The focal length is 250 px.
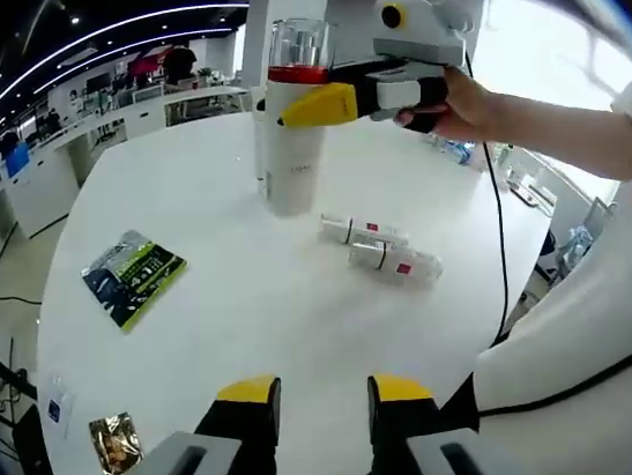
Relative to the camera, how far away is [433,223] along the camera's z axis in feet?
1.340

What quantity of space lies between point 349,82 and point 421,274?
9.29 inches

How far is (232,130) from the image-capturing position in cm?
73.5

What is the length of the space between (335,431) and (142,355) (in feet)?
0.643

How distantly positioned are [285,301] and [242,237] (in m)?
0.120

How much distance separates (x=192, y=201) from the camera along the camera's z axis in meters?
0.382

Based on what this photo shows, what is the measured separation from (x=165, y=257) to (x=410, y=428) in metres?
0.318

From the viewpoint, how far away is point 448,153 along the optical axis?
0.823m

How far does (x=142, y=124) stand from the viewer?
1.574 metres

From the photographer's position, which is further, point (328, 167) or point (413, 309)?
point (328, 167)

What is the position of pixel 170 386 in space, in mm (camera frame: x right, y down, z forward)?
(-133, 128, 159)

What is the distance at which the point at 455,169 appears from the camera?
71.7 centimetres

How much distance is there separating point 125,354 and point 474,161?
1096mm

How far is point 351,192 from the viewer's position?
45.1cm

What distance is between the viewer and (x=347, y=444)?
14.2cm

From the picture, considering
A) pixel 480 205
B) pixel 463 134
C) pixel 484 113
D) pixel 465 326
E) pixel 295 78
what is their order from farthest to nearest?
pixel 480 205 > pixel 465 326 > pixel 463 134 > pixel 484 113 > pixel 295 78

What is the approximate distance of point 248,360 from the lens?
0.194m

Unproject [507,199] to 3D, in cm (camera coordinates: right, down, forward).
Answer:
(64.1, -15.2, 63.0)

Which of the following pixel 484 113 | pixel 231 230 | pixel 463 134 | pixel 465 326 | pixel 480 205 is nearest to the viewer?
pixel 484 113

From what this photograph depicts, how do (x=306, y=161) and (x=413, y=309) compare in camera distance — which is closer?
(x=306, y=161)

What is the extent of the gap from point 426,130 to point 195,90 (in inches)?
121.44

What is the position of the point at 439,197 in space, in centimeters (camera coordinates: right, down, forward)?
(28.1, -9.9, 50.4)

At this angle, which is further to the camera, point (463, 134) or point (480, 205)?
point (480, 205)
